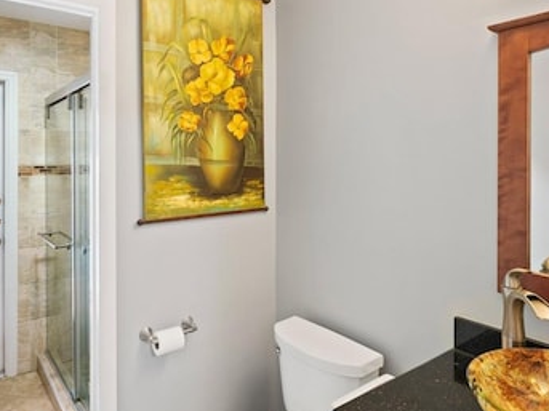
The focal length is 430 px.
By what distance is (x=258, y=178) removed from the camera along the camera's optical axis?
205cm

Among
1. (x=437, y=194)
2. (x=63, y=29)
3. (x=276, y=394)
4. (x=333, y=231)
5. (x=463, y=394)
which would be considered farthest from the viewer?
(x=63, y=29)

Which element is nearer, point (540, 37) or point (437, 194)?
point (540, 37)

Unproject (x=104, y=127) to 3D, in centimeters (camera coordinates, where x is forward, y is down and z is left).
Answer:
(155, -30, 65)

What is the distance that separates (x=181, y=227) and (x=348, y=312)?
773 millimetres

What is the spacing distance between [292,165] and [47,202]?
1.77 metres

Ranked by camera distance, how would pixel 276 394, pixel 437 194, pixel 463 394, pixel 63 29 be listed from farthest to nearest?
pixel 63 29
pixel 276 394
pixel 437 194
pixel 463 394

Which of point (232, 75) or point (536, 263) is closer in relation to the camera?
point (536, 263)

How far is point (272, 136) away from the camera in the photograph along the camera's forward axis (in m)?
2.10

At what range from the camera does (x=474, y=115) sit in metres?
1.37

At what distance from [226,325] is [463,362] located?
3.34 feet

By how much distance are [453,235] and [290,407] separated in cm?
94

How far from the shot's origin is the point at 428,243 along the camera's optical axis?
5.00 ft

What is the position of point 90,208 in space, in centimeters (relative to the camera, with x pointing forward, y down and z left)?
(160, 1, 71)

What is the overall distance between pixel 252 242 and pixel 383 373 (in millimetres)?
775

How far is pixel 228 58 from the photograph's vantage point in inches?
73.3

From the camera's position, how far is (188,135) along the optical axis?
1.78m

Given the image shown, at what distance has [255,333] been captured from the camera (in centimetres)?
214

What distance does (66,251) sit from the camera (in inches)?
96.2

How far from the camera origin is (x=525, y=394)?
1.06m

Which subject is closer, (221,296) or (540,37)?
(540,37)

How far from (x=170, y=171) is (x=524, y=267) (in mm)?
1267

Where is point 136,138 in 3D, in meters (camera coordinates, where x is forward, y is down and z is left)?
(1.66, -0.27, 0.56)
